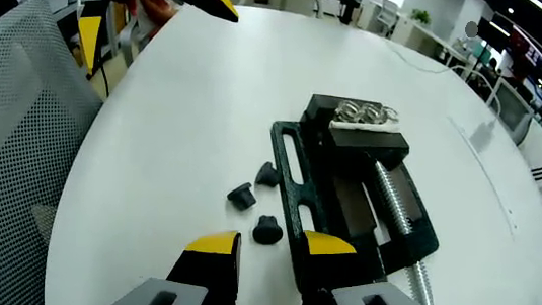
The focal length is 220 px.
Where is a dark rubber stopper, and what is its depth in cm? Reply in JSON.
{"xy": [268, 232], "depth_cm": 12.2}
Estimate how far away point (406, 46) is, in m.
2.864
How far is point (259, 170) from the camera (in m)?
0.162
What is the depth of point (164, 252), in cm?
10.7
